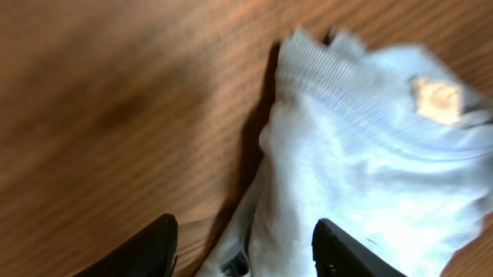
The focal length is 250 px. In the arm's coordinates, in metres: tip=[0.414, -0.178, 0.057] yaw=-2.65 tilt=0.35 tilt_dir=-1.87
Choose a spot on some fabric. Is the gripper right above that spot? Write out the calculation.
Fabric: pixel (372, 168)
Where the gripper would land: (220, 172)
Offset right in the picture ≈ 0.093 m
Offset up in the picture ≈ 0.002 m
Picture right, in the arm's axes = (cos(yaw), sin(yaw)) = (cos(-2.65), sin(-2.65)) = (-0.882, -0.472)
Picture up, in the arm's axes = (-sin(yaw), cos(yaw)) = (0.472, -0.882)
Move = offset right × picture right + offset up × picture up = 0.093 × (-0.882, -0.472) + 0.002 × (0.472, -0.882) = (-0.081, -0.046) m
Goal = tip + move = (0.414, -0.178) + (-0.081, -0.046) = (0.333, -0.224) m
Length of the move = √((-0.081)² + (-0.046)²) = 0.093 m
Lined up (within 0.02 m)? 0.093 ≥ 0.02, so no
